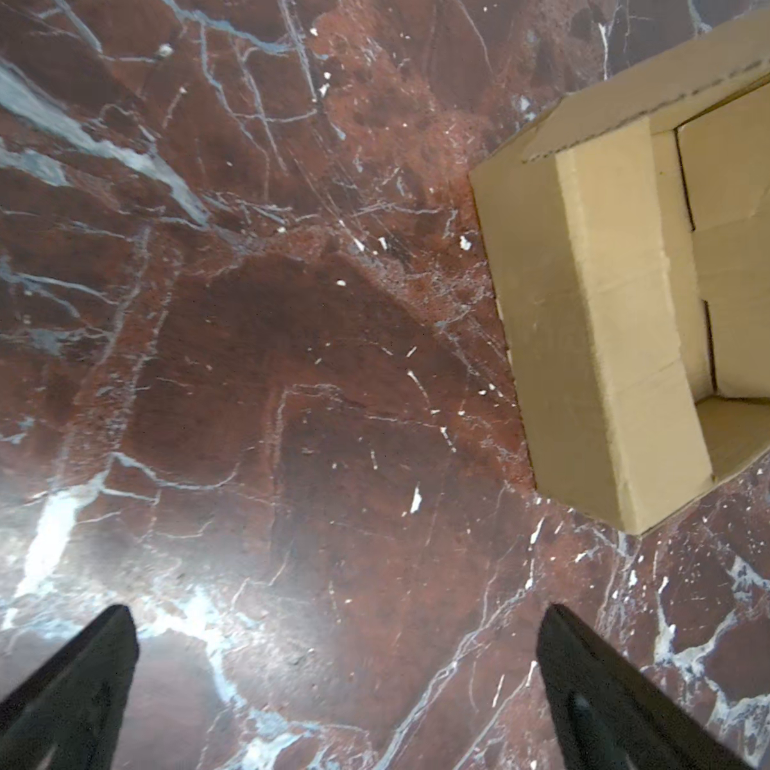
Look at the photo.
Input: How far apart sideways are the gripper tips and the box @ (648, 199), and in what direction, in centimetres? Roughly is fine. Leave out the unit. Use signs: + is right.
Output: 12
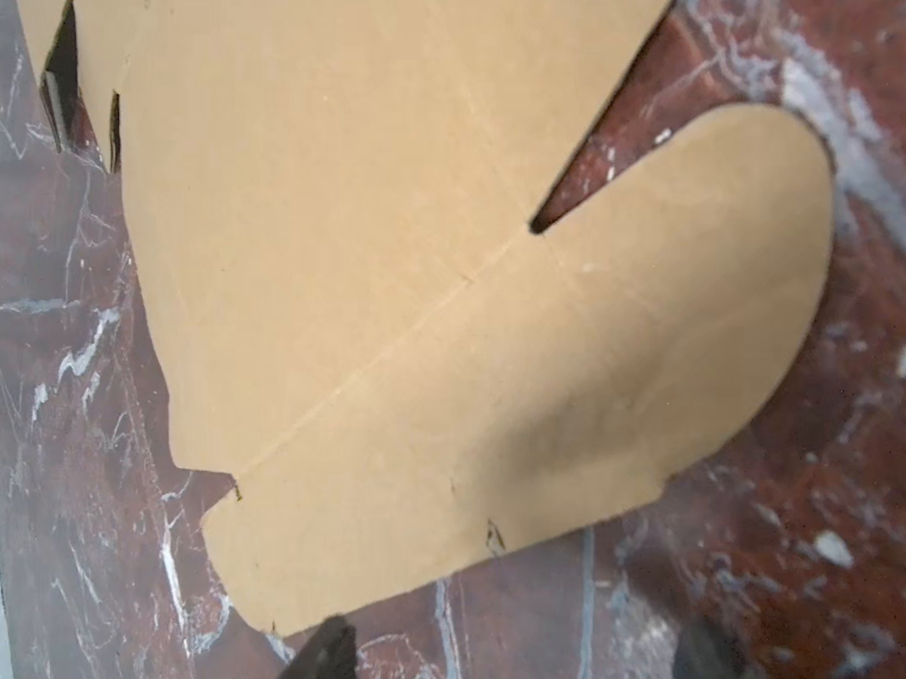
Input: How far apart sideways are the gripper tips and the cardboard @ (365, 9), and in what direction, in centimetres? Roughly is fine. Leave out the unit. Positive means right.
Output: -3
